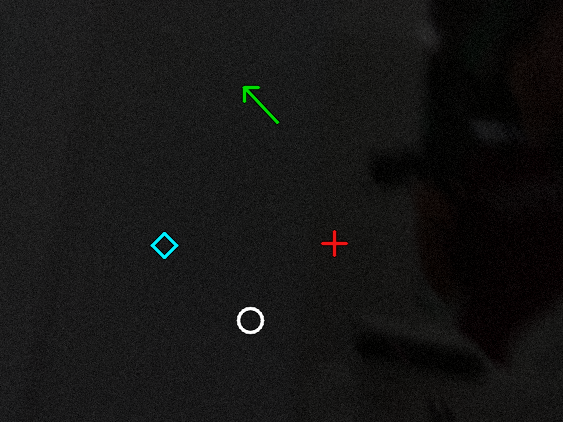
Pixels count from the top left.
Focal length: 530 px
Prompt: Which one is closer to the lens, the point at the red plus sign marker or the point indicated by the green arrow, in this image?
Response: Of the point indicated by the green arrow and the point at the red plus sign marker, the one nearer the lens is the point indicated by the green arrow.

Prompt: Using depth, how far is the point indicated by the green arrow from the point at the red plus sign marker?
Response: The point indicated by the green arrow and the point at the red plus sign marker sit about 1204 mm from each other.

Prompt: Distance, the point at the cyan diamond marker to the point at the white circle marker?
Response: The point at the white circle marker lies at a distance from the point at the cyan diamond marker of about 182 mm.

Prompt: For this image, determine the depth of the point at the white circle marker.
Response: The point at the white circle marker lies at roughly 850 mm from the camera.

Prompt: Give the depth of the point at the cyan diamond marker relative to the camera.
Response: The camera sees the point at the cyan diamond marker at a depth of 854 mm.

